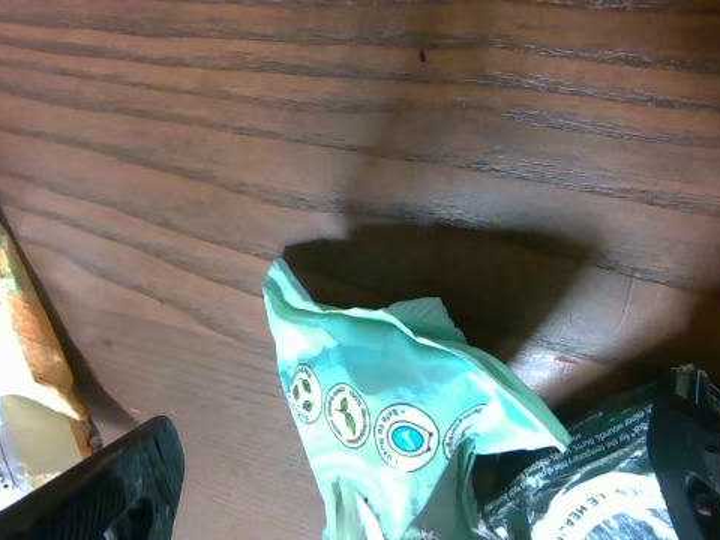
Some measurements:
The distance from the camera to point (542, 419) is 0.09 metres.
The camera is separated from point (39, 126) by 0.15 metres.
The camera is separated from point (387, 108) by 0.10 metres.
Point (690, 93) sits 0.08 metres from the camera.
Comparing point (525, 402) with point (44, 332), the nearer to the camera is point (525, 402).
